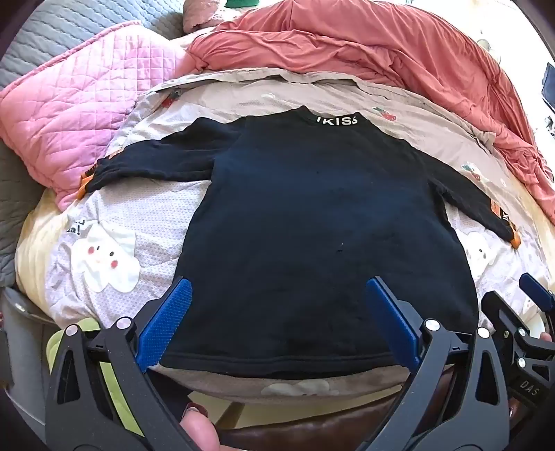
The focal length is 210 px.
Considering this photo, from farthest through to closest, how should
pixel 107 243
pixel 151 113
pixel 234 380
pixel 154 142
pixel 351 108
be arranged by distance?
pixel 351 108 → pixel 151 113 → pixel 154 142 → pixel 107 243 → pixel 234 380

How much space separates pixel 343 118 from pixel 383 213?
0.238 metres

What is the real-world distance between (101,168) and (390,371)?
557mm

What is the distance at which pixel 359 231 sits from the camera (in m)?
0.258

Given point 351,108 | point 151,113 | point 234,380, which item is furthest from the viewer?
point 351,108

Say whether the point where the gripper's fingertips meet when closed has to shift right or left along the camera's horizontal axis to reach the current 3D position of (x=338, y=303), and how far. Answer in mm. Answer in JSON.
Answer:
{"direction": "right", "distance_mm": 66}

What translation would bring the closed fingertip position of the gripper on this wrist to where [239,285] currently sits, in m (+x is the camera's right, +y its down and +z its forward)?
(-0.040, 0.033, 0.088)

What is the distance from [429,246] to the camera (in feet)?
0.835

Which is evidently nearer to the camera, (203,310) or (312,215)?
(203,310)

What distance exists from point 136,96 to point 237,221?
499 millimetres

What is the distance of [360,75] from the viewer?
554 mm

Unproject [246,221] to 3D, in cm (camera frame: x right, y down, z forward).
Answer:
(-3.7, 0.0, 26.2)

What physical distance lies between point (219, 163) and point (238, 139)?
0.079m

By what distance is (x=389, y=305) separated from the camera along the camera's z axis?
0.081 meters

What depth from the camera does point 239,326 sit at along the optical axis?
19.6 cm

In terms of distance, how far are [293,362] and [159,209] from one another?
264 millimetres

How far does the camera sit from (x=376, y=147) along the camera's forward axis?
374 millimetres

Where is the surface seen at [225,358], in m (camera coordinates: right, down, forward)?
(-0.051, 0.136, 0.177)

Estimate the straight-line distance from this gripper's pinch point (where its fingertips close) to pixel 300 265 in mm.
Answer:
107

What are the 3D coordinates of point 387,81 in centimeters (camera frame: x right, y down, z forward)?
(39.6, -50.3, 56.5)

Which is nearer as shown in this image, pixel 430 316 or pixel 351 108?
pixel 430 316

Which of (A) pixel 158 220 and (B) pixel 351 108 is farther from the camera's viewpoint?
(B) pixel 351 108

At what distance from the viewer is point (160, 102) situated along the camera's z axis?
42.4 centimetres

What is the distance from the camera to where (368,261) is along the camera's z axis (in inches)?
9.32

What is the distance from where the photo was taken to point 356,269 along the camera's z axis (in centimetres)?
23.0

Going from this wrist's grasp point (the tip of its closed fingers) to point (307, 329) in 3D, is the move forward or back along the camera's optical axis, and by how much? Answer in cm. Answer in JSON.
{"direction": "forward", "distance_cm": 6.7}

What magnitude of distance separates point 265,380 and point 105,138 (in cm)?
55.3
